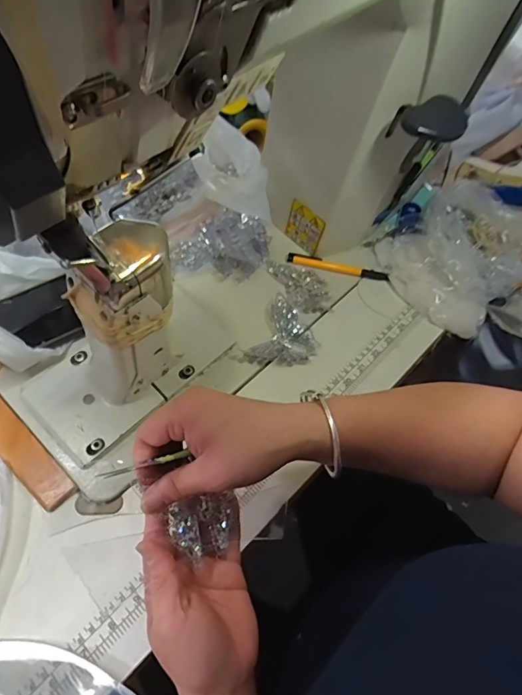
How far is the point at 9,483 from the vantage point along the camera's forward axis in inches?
15.51

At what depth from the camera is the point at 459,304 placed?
50.7 cm

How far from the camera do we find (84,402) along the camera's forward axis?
1.389 feet

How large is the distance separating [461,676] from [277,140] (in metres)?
0.471

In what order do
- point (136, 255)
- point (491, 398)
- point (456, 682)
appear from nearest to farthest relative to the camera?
point (456, 682) < point (136, 255) < point (491, 398)

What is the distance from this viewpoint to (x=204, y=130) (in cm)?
25.1

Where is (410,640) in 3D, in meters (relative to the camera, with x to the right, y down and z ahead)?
(0.086, 0.169, 0.248)

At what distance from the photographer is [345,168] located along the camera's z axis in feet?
1.460

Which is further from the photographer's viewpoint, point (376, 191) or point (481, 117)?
point (481, 117)

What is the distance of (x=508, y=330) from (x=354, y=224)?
24.1cm

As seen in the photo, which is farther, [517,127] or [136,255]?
[517,127]

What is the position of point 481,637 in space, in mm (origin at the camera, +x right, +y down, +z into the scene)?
(115, 151, 225)

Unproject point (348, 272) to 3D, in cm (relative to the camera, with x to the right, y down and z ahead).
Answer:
(10.7, -9.3, 55.3)

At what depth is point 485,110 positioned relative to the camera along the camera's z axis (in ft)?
2.223

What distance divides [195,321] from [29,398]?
7.22 inches

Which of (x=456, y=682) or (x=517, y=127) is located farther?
(x=517, y=127)

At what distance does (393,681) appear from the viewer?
0.771ft

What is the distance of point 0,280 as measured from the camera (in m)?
0.450

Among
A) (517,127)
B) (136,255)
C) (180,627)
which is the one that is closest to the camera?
(180,627)

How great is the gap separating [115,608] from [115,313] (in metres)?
0.239

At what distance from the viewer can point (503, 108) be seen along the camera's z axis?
2.251ft

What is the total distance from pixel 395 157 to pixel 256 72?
0.266 m

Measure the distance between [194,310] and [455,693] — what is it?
15.42 inches
